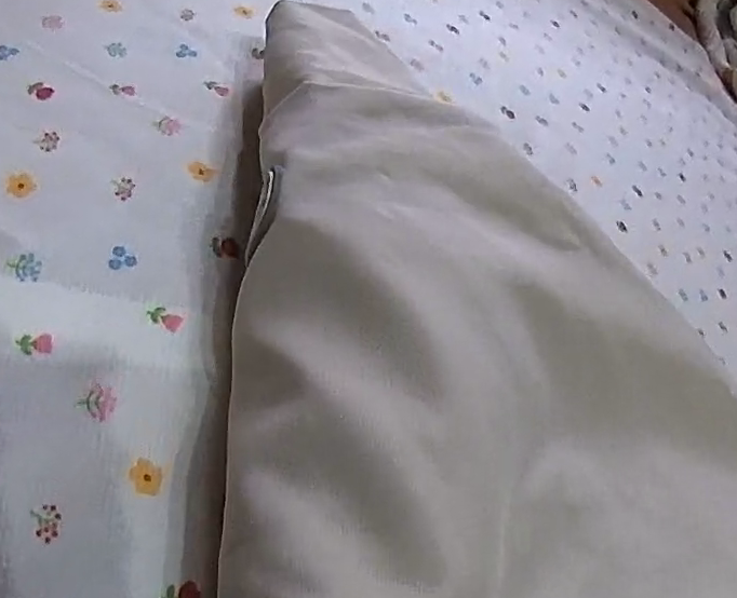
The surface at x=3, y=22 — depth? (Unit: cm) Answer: Relative to the camera, the surface at x=3, y=22 sits at a depth of 16.1 cm.
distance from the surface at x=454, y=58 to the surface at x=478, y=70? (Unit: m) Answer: Going straight from the surface at x=454, y=58 to the surface at x=478, y=70 covers 0.012 m.
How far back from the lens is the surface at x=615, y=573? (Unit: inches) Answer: The camera sees the surface at x=615, y=573 at a depth of 5.9 in.
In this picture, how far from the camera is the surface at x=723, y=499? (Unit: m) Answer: The distance between the lens and the surface at x=723, y=499 is 0.185 m.
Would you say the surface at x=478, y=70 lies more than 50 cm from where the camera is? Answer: no
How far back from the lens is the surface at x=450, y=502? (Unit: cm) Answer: The surface at x=450, y=502 appears at a camera distance of 11.0 cm.
